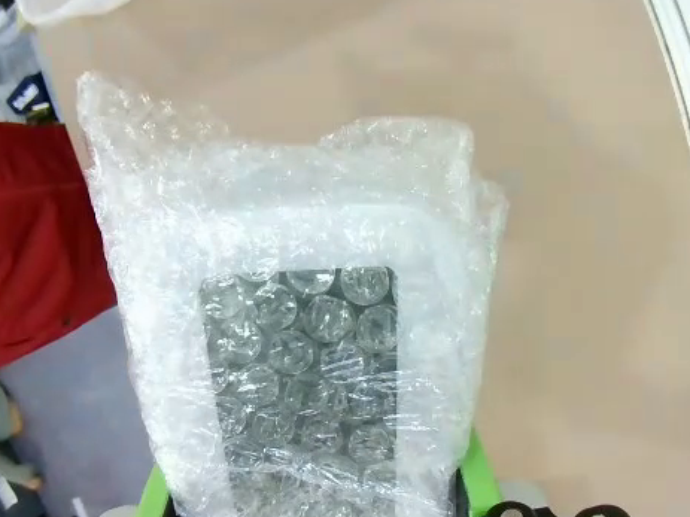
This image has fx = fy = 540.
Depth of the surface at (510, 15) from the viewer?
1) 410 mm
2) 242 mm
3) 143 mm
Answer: 1
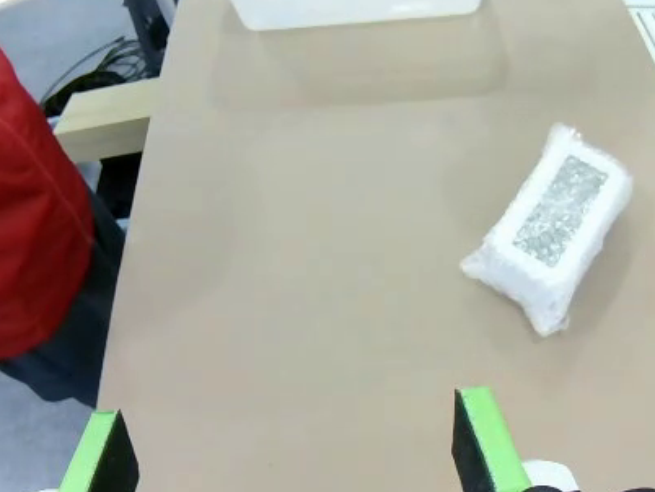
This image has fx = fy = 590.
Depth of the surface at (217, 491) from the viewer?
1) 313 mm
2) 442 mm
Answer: 2
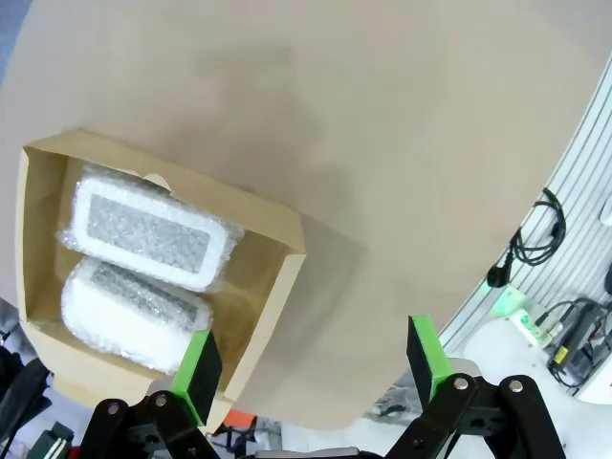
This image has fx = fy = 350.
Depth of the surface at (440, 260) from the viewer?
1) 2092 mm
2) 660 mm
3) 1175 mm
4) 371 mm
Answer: 4
